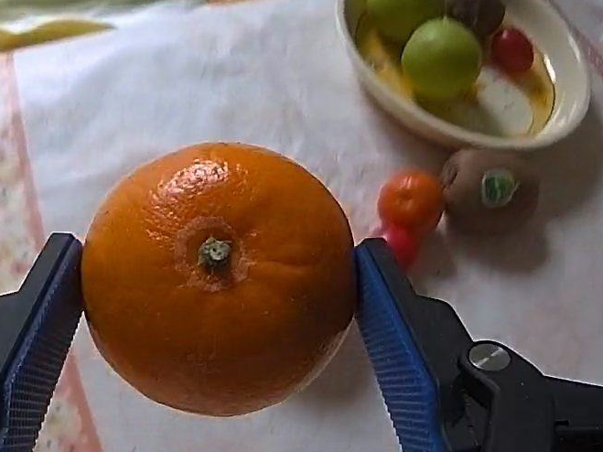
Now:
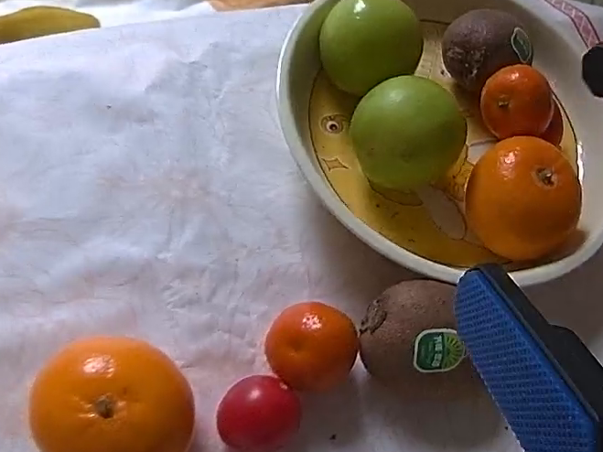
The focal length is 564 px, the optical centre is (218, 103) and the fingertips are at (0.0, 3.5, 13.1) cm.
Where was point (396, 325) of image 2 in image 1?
[467, 173]
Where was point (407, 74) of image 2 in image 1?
[437, 18]
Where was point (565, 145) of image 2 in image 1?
[535, 66]
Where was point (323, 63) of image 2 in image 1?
[370, 17]
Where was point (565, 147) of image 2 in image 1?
[536, 68]
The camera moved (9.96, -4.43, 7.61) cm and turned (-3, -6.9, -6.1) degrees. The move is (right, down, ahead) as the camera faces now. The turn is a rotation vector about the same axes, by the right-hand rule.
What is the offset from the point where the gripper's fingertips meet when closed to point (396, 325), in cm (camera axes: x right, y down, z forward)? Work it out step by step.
Same point in image 1: (467, 173)
Lens distortion: too large to triangulate
Estimated depth ≈ 19.8 cm
Right of the camera ≈ 6.9 cm
Down from the camera ≈ 8.6 cm
Offset = (right, down, depth) - fingertips = (6.9, 8.6, 19.8) - (0.0, 3.5, 13.1) = (6.9, 5.1, 6.7) cm
Between the fingers? no
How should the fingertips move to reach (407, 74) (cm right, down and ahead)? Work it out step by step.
Same point in image 1: (437, 18)
Lens distortion: too large to triangulate
Estimated depth ≈ 27.2 cm
Right of the camera ≈ 9.5 cm
Down from the camera ≈ -1.4 cm
Offset = (right, down, depth) - fingertips = (9.5, -1.4, 27.2) - (0.0, 3.5, 13.1) = (9.5, -4.9, 14.1) cm
Between the fingers? no
